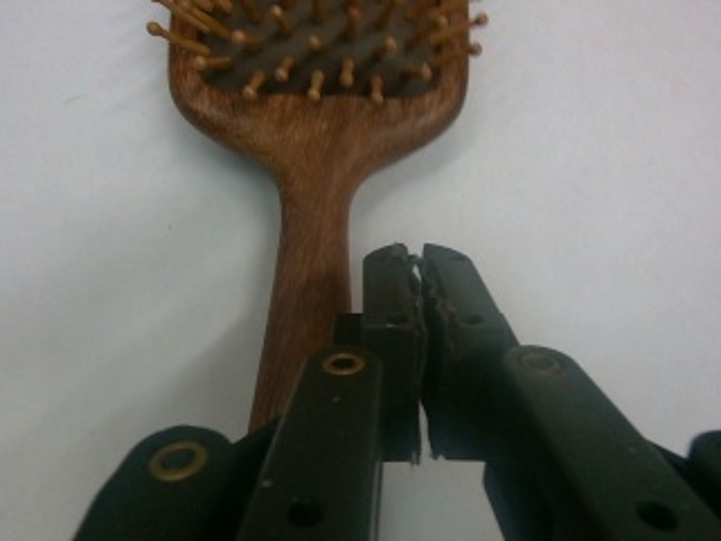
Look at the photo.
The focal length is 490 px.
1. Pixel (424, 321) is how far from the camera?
roughly 8.2 centimetres
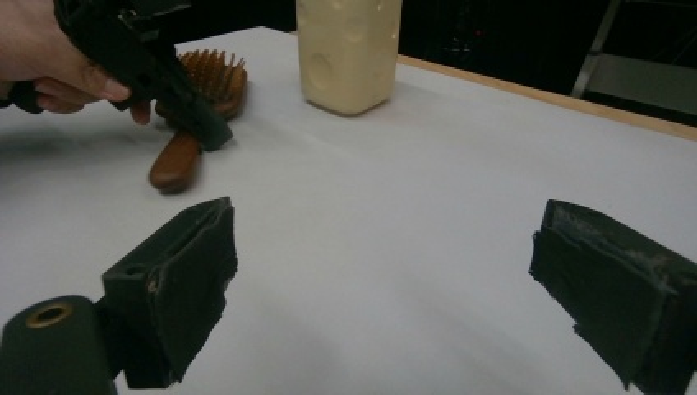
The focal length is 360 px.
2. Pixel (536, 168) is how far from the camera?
roughly 29.1 centimetres
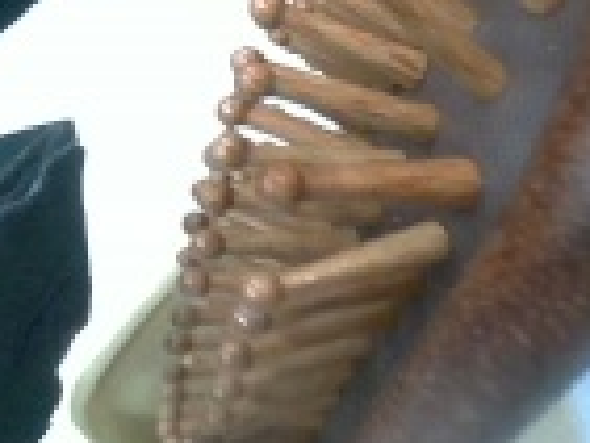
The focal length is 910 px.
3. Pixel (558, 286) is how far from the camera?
roughly 8.0 centimetres
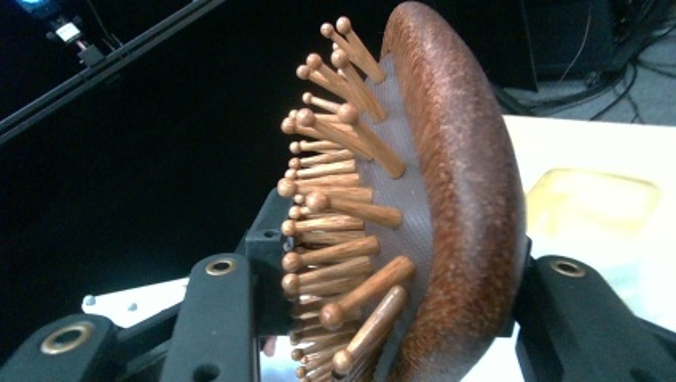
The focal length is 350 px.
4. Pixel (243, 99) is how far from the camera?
roughly 109.6 centimetres
